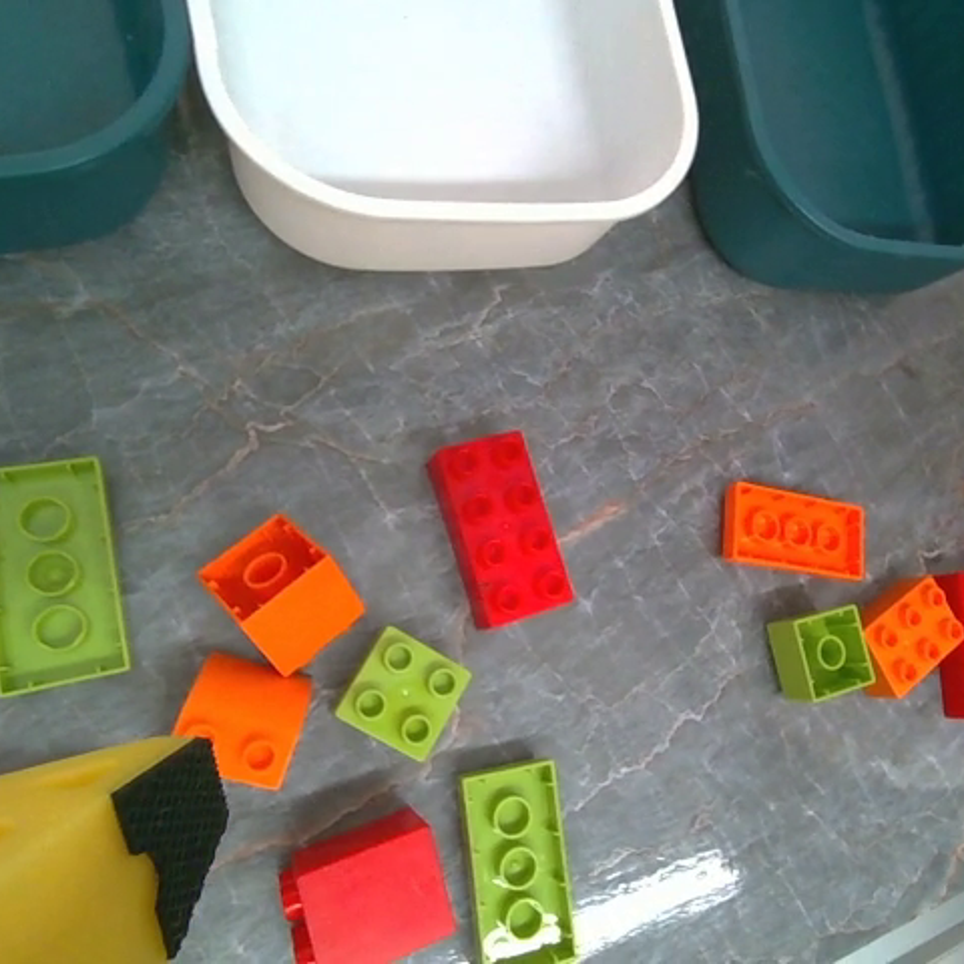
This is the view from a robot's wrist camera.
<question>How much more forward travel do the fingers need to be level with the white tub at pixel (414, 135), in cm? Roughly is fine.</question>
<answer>About 27 cm, forward only.</answer>
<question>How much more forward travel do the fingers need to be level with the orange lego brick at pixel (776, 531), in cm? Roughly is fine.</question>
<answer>About 21 cm, forward only.</answer>
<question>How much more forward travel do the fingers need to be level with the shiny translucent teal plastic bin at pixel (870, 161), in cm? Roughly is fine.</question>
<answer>About 37 cm, forward only.</answer>
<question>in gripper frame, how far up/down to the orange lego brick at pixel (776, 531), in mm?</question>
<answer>For the arm to point straight at the orange lego brick at pixel (776, 531), its up/down shift in the end effector's frame is 85 mm down.</answer>
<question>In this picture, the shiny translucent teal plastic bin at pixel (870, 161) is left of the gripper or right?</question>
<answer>My answer: right.</answer>
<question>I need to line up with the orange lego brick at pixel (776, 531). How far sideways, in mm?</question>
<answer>I'd say 69 mm right.</answer>
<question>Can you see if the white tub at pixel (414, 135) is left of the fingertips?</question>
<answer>Yes</answer>
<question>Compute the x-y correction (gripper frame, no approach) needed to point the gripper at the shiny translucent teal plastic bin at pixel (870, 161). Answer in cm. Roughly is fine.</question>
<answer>The gripper should go 14 cm right and 5 cm up.</answer>
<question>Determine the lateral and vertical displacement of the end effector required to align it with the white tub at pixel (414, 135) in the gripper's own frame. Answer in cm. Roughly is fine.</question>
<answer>In the end effector's frame, pointing the fingers straight at the white tub at pixel (414, 135) calls for a shift of 8 cm left and 6 cm up.</answer>
